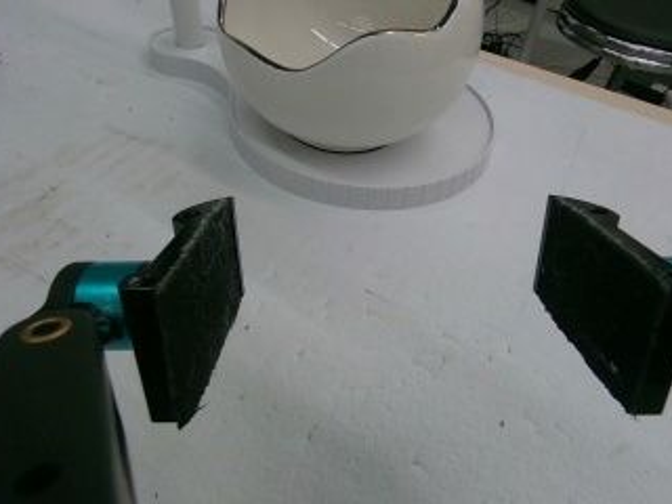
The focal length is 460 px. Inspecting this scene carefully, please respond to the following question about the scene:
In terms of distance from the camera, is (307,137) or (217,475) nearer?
(217,475)

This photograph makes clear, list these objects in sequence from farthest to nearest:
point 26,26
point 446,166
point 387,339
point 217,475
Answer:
point 26,26
point 446,166
point 387,339
point 217,475

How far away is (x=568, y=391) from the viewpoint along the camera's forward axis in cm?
17.8

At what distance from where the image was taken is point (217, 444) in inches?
6.19

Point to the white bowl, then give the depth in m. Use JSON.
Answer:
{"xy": [349, 72], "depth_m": 0.189}

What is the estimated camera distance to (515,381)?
18.0 centimetres

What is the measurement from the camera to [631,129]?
0.323 m

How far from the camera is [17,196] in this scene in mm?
233

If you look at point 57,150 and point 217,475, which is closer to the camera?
point 217,475

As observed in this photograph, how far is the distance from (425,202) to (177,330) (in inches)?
7.46

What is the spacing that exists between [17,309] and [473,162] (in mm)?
231

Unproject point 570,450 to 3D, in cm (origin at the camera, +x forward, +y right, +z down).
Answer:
(16.2, 8.5, 7.2)

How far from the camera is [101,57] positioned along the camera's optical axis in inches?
13.28

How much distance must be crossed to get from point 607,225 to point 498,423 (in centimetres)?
10.5

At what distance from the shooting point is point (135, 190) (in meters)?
0.241

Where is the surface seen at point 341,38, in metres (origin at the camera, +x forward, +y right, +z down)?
(0.281, 0.003, -0.132)

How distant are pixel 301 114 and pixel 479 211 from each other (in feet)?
0.360

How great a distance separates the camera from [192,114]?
293 mm
